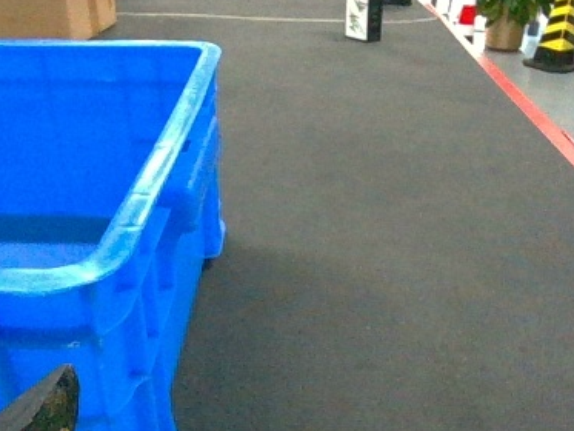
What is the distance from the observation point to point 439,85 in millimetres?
1009

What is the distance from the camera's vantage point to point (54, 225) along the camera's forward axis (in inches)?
21.59

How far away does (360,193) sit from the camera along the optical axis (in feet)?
2.16

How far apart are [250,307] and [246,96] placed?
1.788ft

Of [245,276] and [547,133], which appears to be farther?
[547,133]

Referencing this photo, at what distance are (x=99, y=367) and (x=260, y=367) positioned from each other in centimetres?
19.1

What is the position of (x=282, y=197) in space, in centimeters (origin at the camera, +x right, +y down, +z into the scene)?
(-0.5, -1.8, 64.2)

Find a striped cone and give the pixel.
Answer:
(559, 16)

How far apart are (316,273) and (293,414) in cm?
16.1

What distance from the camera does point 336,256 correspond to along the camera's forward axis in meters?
0.54

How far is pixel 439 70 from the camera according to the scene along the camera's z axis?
1.08 metres

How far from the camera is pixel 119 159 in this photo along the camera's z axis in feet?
1.74

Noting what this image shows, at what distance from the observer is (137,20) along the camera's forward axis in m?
1.43

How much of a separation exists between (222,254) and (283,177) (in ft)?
0.59

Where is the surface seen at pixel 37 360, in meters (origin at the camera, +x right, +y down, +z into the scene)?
(-0.094, 0.055, 0.228)

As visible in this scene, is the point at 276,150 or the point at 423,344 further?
the point at 276,150

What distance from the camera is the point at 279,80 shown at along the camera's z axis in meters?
1.02

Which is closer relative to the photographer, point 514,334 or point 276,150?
point 514,334
